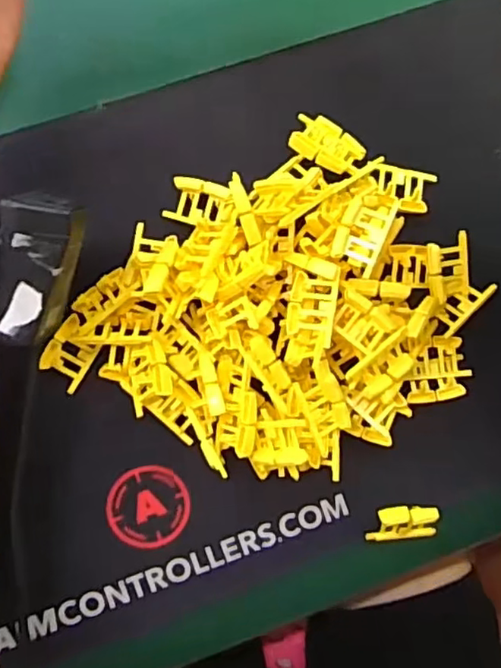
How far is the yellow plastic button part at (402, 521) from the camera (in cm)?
36.5
